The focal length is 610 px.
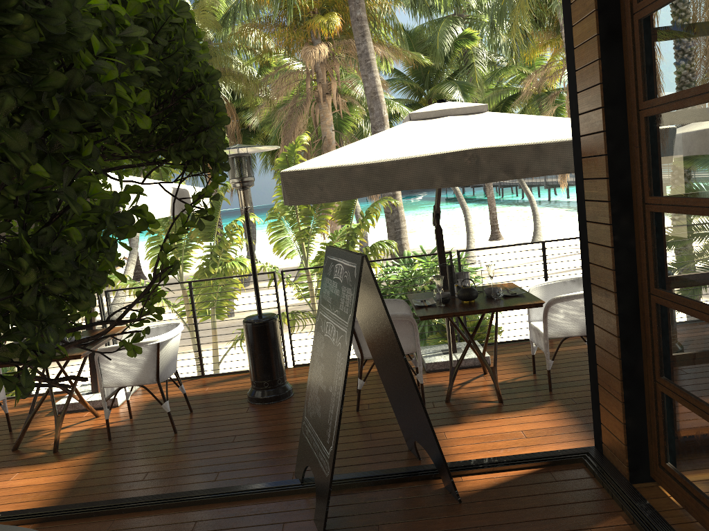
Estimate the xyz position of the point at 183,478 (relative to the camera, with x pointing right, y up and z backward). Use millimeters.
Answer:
(-1103, -1445, -3950)

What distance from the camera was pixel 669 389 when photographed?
2977 millimetres

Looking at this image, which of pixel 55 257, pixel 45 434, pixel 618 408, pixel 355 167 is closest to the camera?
pixel 55 257

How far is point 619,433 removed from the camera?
3293mm

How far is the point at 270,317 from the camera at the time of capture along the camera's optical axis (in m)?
5.20

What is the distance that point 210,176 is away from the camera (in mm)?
18932

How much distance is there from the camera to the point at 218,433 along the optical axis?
4650 mm

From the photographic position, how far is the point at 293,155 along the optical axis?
40.1 ft

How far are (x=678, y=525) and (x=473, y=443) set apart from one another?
4.39 ft

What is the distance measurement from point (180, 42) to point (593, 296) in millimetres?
2986

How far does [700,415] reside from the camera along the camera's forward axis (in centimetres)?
271

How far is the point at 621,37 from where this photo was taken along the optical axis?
3011 millimetres

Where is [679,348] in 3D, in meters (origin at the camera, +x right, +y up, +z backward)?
(1.51, -0.44, -2.85)

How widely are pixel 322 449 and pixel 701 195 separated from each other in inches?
85.5

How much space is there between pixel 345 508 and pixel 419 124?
2.62 m

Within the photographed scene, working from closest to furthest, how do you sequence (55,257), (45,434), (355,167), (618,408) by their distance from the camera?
1. (55,257)
2. (618,408)
3. (355,167)
4. (45,434)

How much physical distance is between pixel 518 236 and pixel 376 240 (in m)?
11.5

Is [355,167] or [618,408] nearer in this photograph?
[618,408]

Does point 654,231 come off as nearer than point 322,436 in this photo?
Yes

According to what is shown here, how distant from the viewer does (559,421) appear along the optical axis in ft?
13.7

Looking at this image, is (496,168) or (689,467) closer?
(689,467)

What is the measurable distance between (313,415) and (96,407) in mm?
2930

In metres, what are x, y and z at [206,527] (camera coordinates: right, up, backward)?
(-0.80, -1.48, -3.31)
